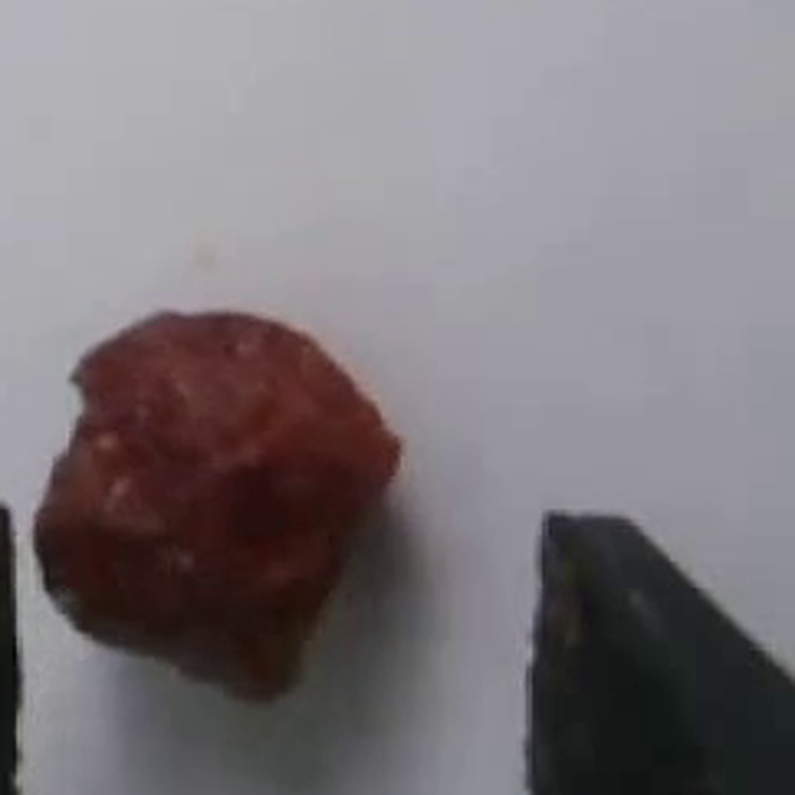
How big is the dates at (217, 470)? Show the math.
Actual size ≈ 2.7 cm
Endpoints: (144, 656), (277, 323)
Apparent size = sqrt((277 - 144)^2 + (656 - 323)^2) = 359 px
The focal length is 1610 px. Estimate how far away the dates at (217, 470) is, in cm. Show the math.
Depth = focal length * actual size / apparent size = 1610 * 2.7 / 359 = 12.1 cm
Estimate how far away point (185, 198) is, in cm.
13.5
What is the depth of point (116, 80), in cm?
13.5
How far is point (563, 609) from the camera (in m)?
0.112
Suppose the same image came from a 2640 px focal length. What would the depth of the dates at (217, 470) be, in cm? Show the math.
Depth = focal length * actual size / apparent size = 2640 * 2.7 / 359 = 19.9 cm
